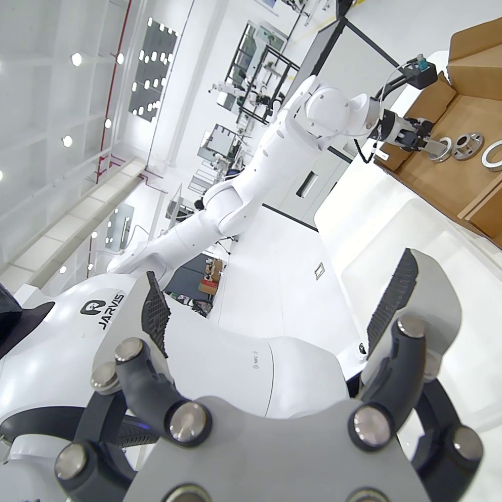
Q1. the silver flanged hub at pixel (469, 143) how wide
I need it in mm. Just the number.
A1. 59

Q2. What's the depth of the bolt at pixel (71, 461) in this frame, in mm? Just the number.
A2. 57

Q3. please estimate depth for the silver flanged hub at pixel (469, 143)
I need it in mm. Just the number.
A3. 414

